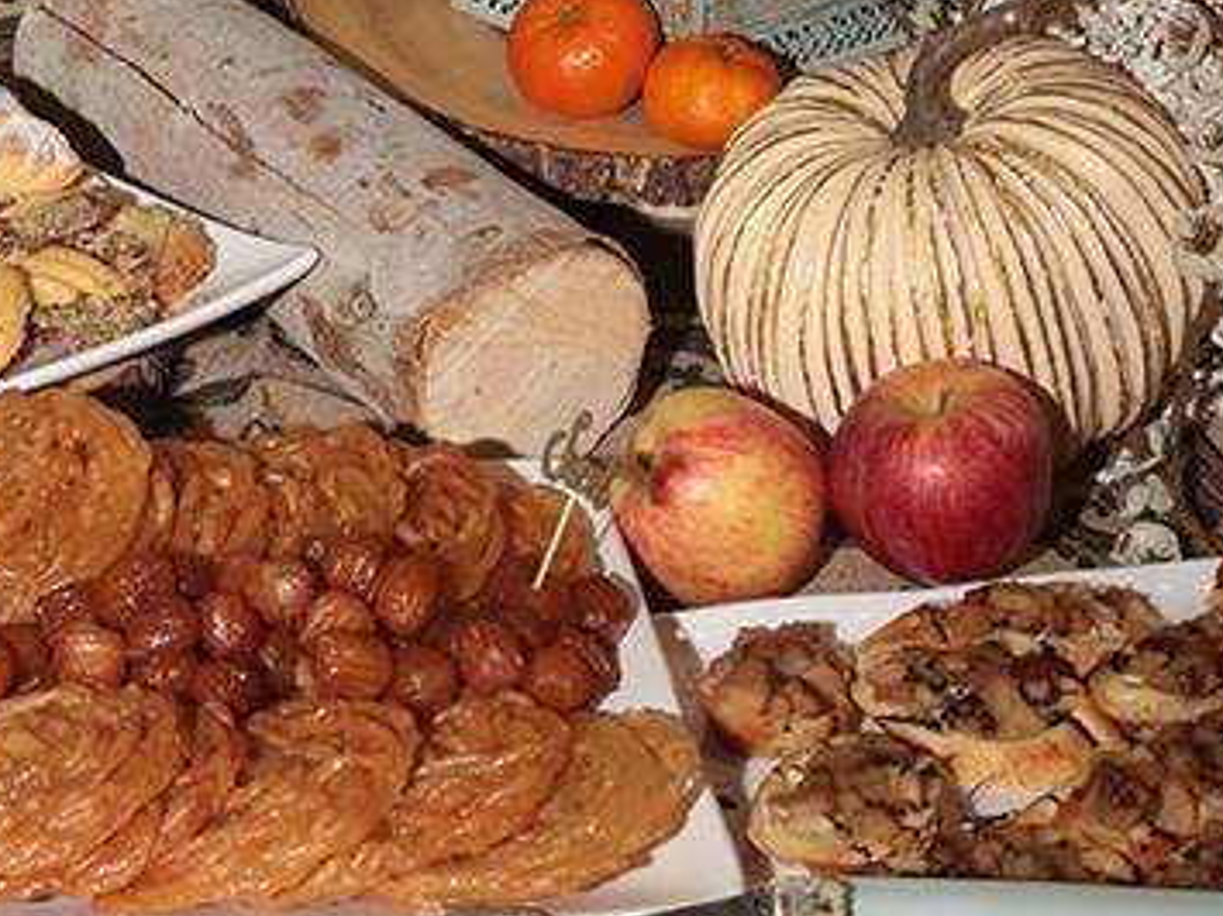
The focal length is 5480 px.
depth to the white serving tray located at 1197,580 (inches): 70.3
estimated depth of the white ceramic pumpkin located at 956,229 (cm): 186.7
